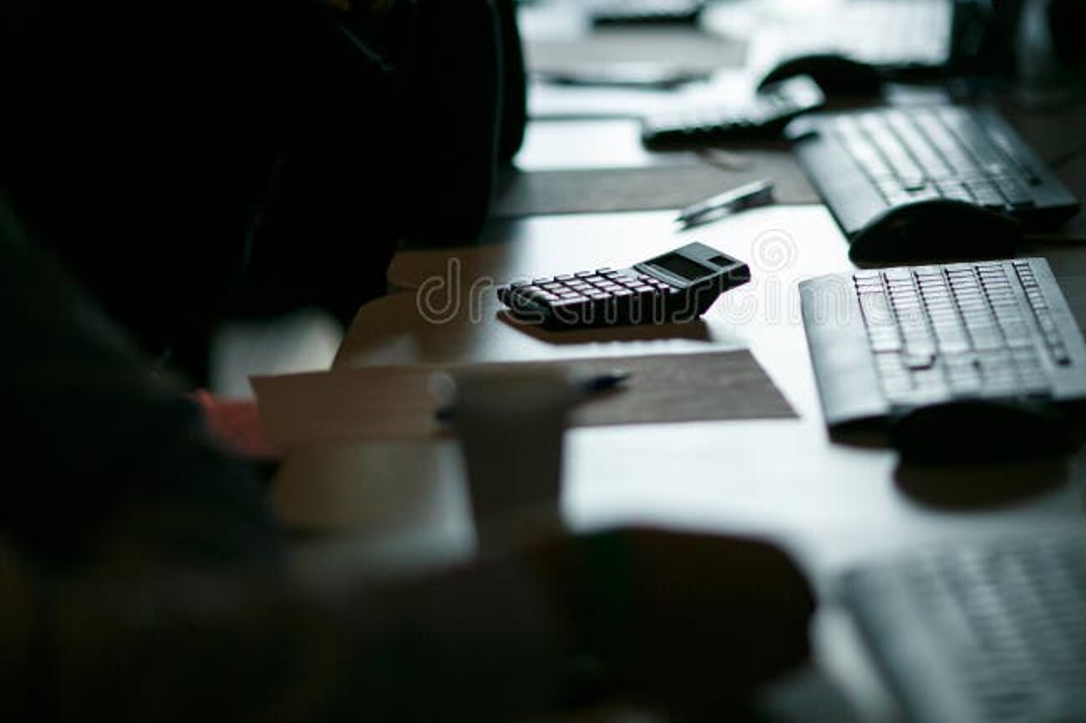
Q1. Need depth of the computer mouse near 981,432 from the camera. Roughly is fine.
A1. 113 centimeters

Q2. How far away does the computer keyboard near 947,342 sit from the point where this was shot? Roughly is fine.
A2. 123 centimeters

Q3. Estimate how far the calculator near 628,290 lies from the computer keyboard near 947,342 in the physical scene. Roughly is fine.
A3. 22 centimeters

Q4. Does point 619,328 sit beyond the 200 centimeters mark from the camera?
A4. no

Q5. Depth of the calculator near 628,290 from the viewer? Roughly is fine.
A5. 133 centimeters

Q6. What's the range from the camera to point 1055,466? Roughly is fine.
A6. 114 centimeters

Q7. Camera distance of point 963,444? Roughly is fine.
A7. 113 centimeters

